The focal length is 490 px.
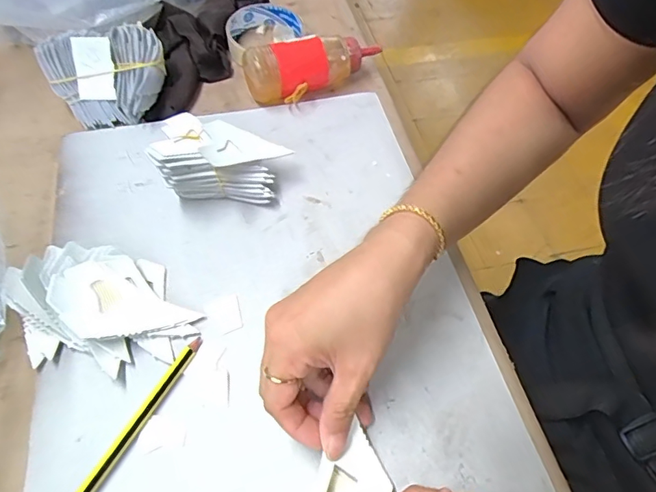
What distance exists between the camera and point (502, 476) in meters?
0.296

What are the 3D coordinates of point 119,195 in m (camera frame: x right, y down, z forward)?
(-0.178, -0.043, 0.418)

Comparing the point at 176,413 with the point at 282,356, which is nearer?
the point at 282,356

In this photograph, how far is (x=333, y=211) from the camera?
41.4 centimetres

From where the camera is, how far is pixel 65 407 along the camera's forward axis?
1.027 ft

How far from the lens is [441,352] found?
343mm

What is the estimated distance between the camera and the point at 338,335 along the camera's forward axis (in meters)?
0.271

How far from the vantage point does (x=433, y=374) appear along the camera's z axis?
334 mm

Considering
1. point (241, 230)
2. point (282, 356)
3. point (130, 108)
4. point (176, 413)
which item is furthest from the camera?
point (130, 108)

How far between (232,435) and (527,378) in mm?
202

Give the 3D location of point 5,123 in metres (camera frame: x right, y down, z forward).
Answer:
(-0.301, -0.114, 0.458)

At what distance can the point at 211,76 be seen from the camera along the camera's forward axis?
501 mm

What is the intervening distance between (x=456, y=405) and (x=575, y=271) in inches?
5.67

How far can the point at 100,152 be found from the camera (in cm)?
44.1

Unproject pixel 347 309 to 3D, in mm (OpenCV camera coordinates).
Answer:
(11, 35, 273)

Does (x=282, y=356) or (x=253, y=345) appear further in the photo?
(x=253, y=345)

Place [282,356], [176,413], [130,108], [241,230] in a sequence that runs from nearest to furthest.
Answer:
[282,356] < [176,413] < [241,230] < [130,108]

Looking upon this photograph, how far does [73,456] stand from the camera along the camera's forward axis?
0.294 meters

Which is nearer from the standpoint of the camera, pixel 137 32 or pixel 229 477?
pixel 229 477

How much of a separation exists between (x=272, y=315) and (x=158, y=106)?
0.280 meters

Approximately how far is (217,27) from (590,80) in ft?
1.210

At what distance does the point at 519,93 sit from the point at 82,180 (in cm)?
36.0

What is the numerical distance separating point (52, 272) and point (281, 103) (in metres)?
0.261
